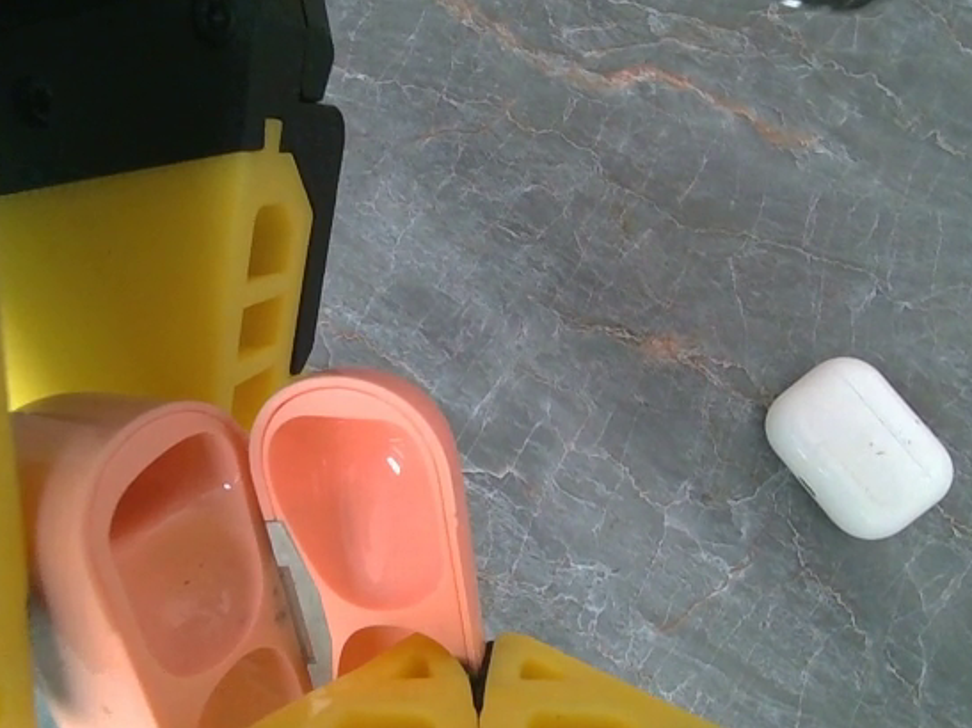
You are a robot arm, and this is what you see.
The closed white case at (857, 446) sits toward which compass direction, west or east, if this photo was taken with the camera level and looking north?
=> east
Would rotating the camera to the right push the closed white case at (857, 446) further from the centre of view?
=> no
